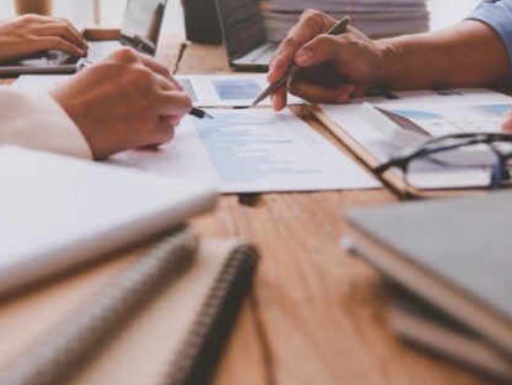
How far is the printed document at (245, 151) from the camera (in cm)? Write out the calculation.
Edge pixels: (111, 161), (357, 161)
True size ≈ 24.6 cm
Size in the image = 357 − 111 = 246 px
Focal length ≈ 770 px
Distance from the camera = focal length × true size / size in the image = 770 × 24.6 / 246 = 77.0 cm
